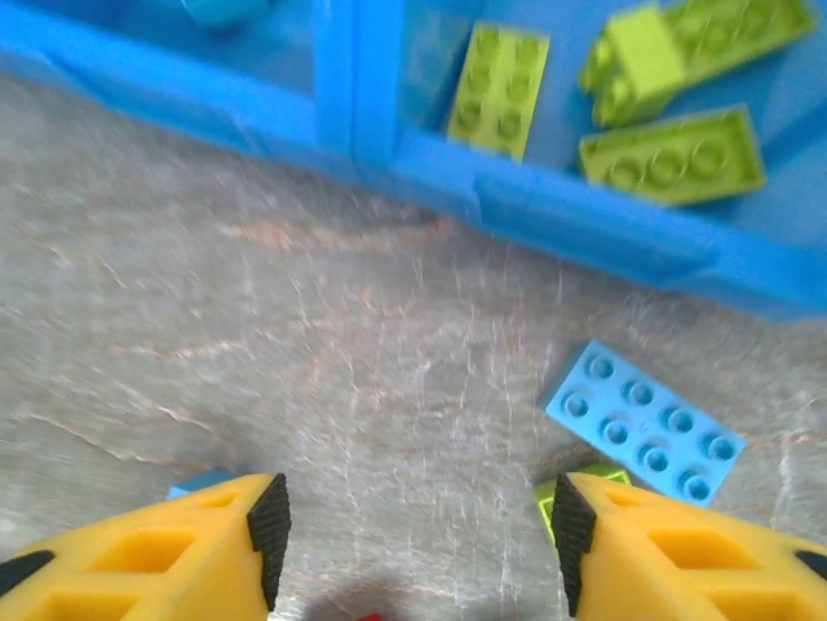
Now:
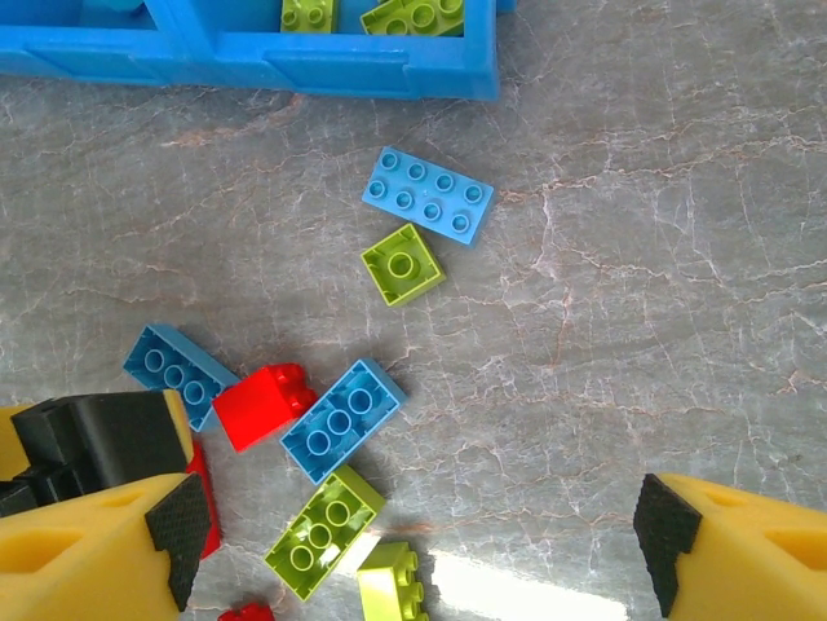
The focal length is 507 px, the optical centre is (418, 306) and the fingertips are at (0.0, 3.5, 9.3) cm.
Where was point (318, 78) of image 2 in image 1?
[528, 223]
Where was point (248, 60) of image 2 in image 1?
[447, 183]
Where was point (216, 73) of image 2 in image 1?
[368, 177]
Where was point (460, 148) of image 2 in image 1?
[676, 352]
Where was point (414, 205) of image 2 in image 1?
[627, 440]
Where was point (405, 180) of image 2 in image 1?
[619, 401]
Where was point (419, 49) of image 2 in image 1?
[731, 251]
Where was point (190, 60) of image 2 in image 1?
[345, 155]
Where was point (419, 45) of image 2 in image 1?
[730, 245]
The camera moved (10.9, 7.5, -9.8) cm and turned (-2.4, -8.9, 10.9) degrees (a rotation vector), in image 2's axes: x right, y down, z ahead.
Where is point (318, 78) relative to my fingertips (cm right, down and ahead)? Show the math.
Same point in image 1: (528, 223)
Lens distortion: small
Corrected for the turn = (528, 223) rotated by (2.4, 8.9, -10.9) degrees = (594, 169)
Shift in x = 594 - 318 = 276 px
Pixels from centre = 594 - 418 = 176 px
Depth = (focal length * move right - pixels from centre * move ahead) / shift = (507 * 10.9 - 176 * (-9.8)) / 276 = (5526.3 - (-1724.8)) / 276 = 7251.1 / 276 = 26.3 cm
Right of the camera = (x - centre x) * depth / focal length = (318 - 418) * 26.3 / 507 = -5.2 cm
Down from the camera = (y - centre y) * depth / focal length = (78 - 306) * 26.3 / 507 = -11.8 cm
Offset = (right, down, depth) - fingertips = (-5.2, -11.8, 26.3) - (0.0, 3.5, 9.3) = (-5.2, -15.3, 17.0) cm
Between the fingers? no
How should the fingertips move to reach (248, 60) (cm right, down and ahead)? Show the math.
Same point in image 1: (447, 183)
Lens distortion: small
Corrected for the turn = (447, 183) rotated by (2.4, 8.9, -10.9) degrees = (501, 147)
Shift in x = 501 - 248 = 253 px
Pixels from centre = 501 - 418 = 83 px
Depth = (focal length * move right - pixels from centre * move ahead) / shift = (507 * 10.9 - 83 * (-9.8)) / 253 = (5526.3 - (-813.4)) / 253 = 6339.7 / 253 = 25.1 cm
Right of the camera = (x - centre x) * depth / focal length = (248 - 418) * 25.1 / 507 = -8.4 cm
Down from the camera = (y - centre y) * depth / focal length = (60 - 306) * 25.1 / 507 = -12.2 cm
Offset = (right, down, depth) - fingertips = (-8.4, -12.2, 25.1) - (0.0, 3.5, 9.3) = (-8.4, -15.7, 15.8) cm
Between the fingers? no
